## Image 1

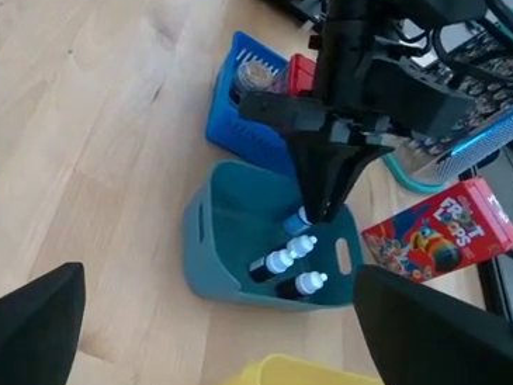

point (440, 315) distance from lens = 8.3 centimeters
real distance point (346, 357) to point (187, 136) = 25.0 centimeters
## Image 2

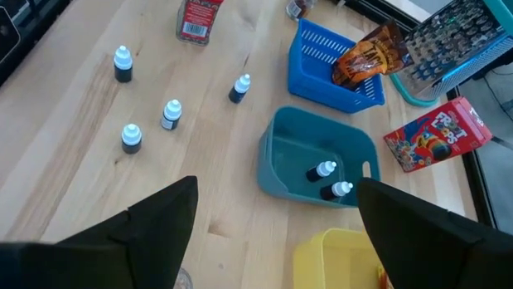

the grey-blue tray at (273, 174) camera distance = 28.2 centimeters
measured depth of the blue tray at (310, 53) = 46.2 centimeters
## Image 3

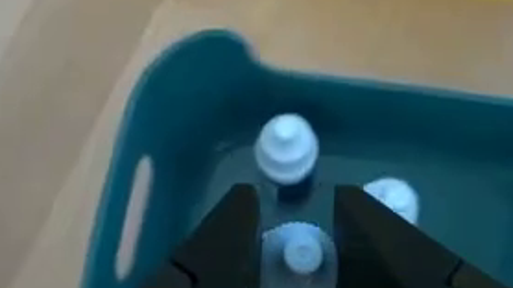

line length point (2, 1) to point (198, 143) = 11.0 centimeters
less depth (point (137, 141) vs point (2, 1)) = point (137, 141)
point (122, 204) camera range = 15.5 centimeters
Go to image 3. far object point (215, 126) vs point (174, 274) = point (215, 126)
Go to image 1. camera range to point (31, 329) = 7.1 centimeters
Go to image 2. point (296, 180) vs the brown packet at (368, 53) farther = the brown packet at (368, 53)
